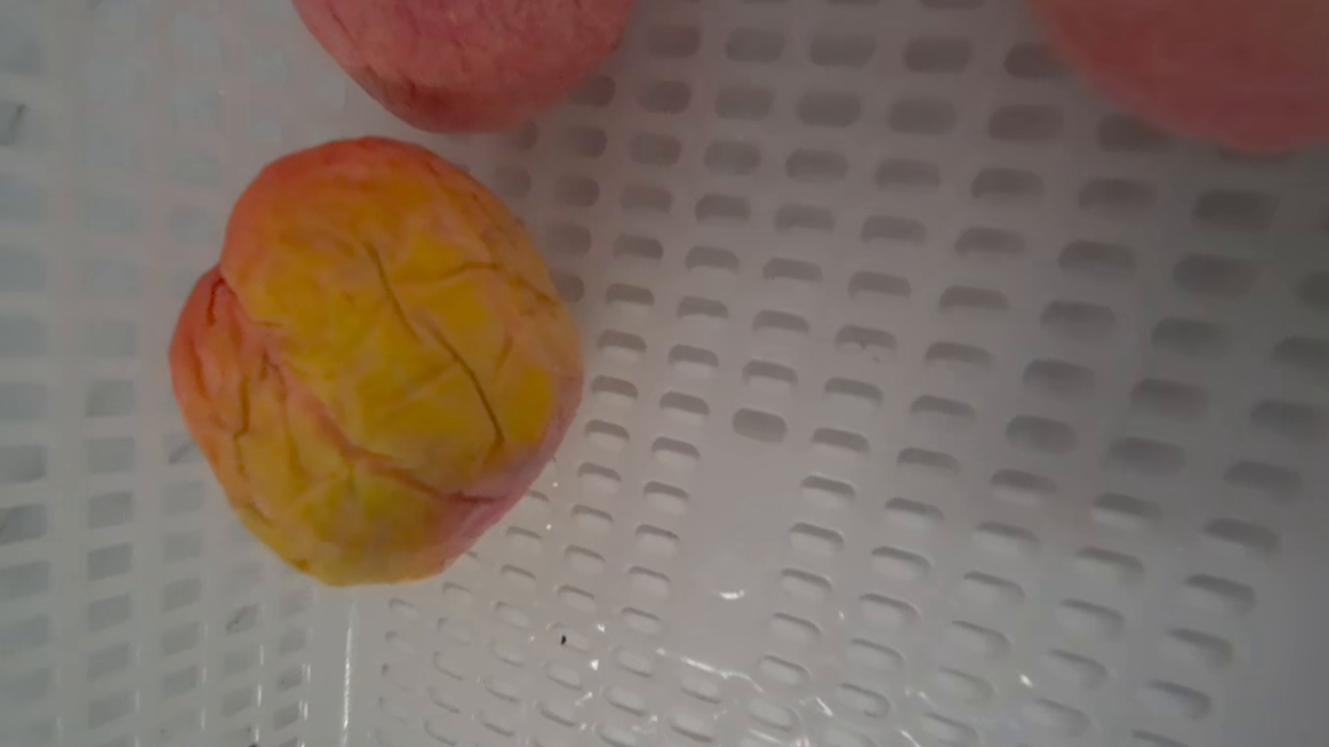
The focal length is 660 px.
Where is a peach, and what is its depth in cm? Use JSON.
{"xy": [375, 349], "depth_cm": 9.6}
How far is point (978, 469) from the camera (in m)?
0.123
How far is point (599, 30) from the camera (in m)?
0.108
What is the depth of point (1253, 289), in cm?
10.5
